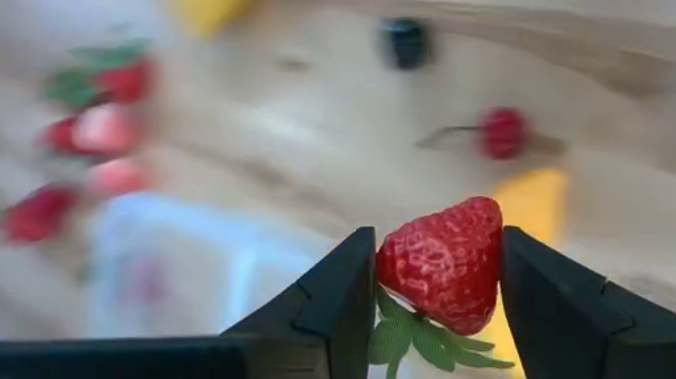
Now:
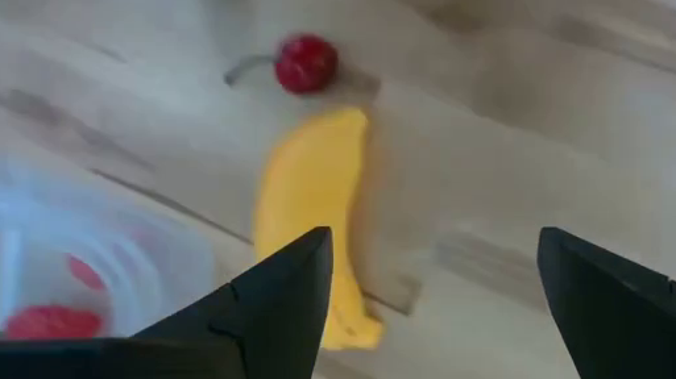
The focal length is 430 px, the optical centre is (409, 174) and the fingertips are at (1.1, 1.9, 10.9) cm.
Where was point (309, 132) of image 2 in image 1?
[499, 190]
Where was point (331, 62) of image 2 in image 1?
[520, 130]
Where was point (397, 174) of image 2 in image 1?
[585, 226]
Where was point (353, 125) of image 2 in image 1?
[544, 185]
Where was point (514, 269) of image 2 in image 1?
out of view
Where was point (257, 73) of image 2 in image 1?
[451, 140]
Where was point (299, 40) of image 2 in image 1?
[503, 116]
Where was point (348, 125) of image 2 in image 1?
[539, 185]
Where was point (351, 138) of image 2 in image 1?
[543, 196]
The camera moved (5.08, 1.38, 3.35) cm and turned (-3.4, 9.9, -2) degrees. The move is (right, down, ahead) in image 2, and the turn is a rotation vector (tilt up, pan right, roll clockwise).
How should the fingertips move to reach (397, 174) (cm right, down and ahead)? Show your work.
In image 1: (585, 226)
Lens distortion: small
With the camera's turn undone = (585, 226) rotated by (3.4, -9.9, 2) degrees = (501, 203)
Parallax in x = 501 − 397 = 104 px
Pixels from centre = 501 − 409 = 92 px
Depth = (focal length × move right − pixels from centre × move ahead) / parallax = (430 × 5.08 − 92 × 3.35) / 104 = (2184.4 − 308.2) / 104 = 1876.2 / 104 = 18.0 cm
Right of the camera = (x − centre x) × depth / focal length = (397 − 409) × 18.0 / 430 = -0.5 cm
Down from the camera = (y − centre y) × depth / focal length = (174 − 174) × 18.0 / 430 = 0.0 cm
From the fingertips = (right, down, depth) − fingertips = (-0.5, 0.0, 18.0) − (1.1, 1.9, 10.9) = (-1.6, -1.9, 7.1) cm
Is that point where the fingertips would close? no
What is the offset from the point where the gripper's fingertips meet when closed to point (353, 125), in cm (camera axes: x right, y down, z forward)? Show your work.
In image 1: (544, 185)
Lens distortion: small
With the camera's turn undone = (544, 185) rotated by (3.4, -9.9, 2) degrees = (466, 163)
Parallax in x = 466 − 353 = 113 px
Pixels from centre = 466 − 409 = 57 px
Depth = (focal length × move right − pixels from centre × move ahead) / parallax = (430 × 5.08 − 57 × 3.35) / 113 = (2184.4 − 190.95) / 113 = 1993.45 / 113 = 17.6 cm
Right of the camera = (x − centre x) × depth / focal length = (353 − 409) × 17.6 / 430 = -2.3 cm
Down from the camera = (y − centre y) × depth / focal length = (125 − 174) × 17.6 / 430 = -2.0 cm
From the fingertips = (right, down, depth) − fingertips = (-2.3, -2.0, 17.6) − (1.1, 1.9, 10.9) = (-3.4, -3.9, 6.7) cm
Is that point where the fingertips would close? no
